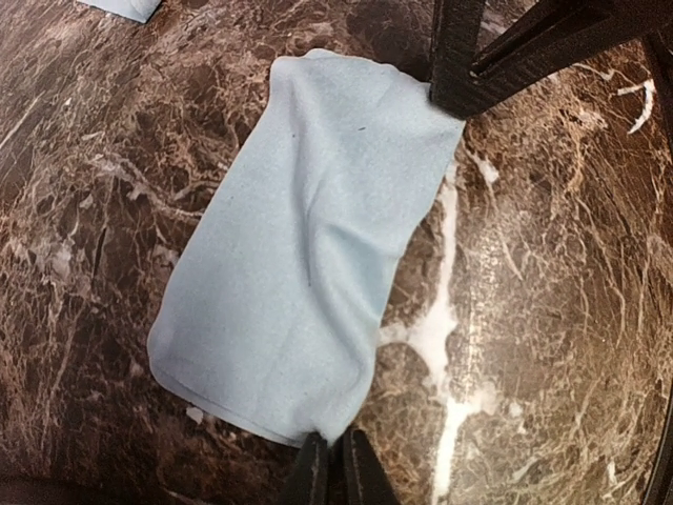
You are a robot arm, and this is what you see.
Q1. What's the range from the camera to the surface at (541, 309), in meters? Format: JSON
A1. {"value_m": 0.102}

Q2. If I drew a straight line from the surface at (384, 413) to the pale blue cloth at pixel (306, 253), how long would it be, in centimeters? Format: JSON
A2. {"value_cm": 5.2}

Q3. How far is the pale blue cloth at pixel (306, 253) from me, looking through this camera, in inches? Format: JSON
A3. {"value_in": 4.1}

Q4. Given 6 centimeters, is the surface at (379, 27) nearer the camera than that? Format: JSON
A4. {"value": false}

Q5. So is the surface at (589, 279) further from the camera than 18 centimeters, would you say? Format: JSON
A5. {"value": false}

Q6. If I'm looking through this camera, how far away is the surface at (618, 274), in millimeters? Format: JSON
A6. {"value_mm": 103}

